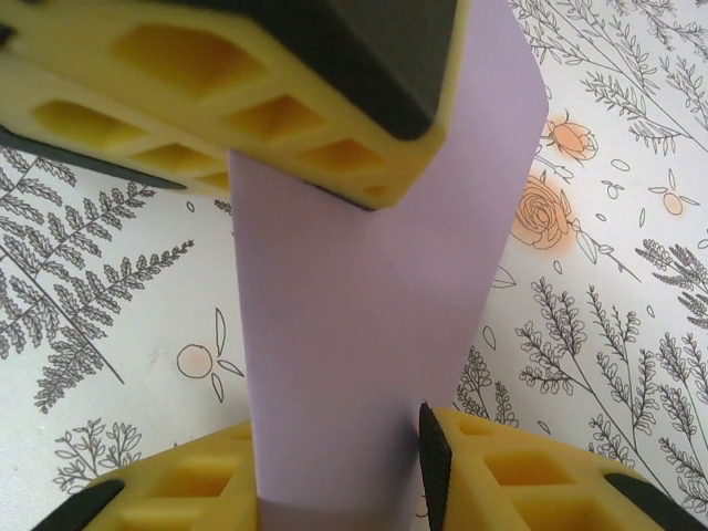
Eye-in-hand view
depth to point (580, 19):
18.5 centimeters
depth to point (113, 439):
9.5 centimeters
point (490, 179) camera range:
13.4 centimeters
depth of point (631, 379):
13.6 centimeters
